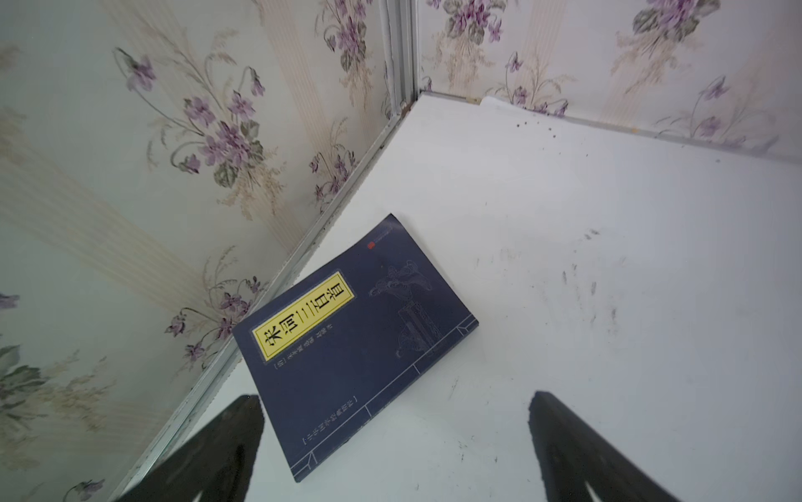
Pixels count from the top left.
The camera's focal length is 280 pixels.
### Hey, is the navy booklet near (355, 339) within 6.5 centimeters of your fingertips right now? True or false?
false

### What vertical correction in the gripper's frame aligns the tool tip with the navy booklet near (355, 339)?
down: 9.2 centimeters

